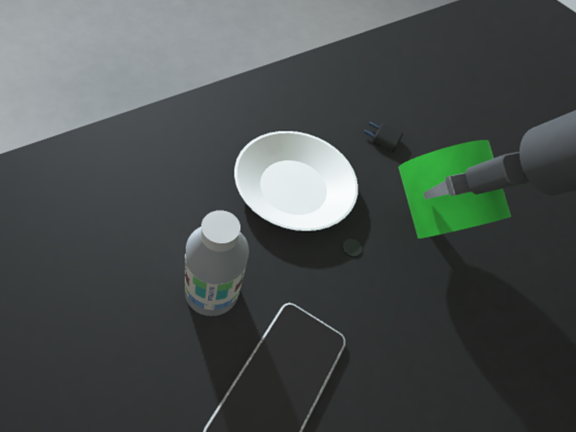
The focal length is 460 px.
Tell me which of the phone at [275, 387] and the plate at [296, 180] is more distant from the lens.
a. the plate
b. the phone

a. the plate

camera to the mug at [446, 206] distance pls
a. 25 cm
b. 43 cm
c. 73 cm

b. 43 cm

which is deeper the surface at [252, 185] or the charger at [385, 136]
a. the surface at [252, 185]
b. the charger at [385, 136]

b. the charger at [385, 136]

Could you tell me how far apart the surface at [252, 185] and the phone at [275, 387] really are?
a. 46 cm
b. 22 cm
c. 97 cm

b. 22 cm

From the camera, how far is the surface at [361, 209]?
a. 54 cm
b. 87 cm
c. 34 cm

a. 54 cm

Measure the straight-line distance from the plate at [296, 180] to the charger at [385, 136].
a. 31 cm
b. 14 cm

b. 14 cm

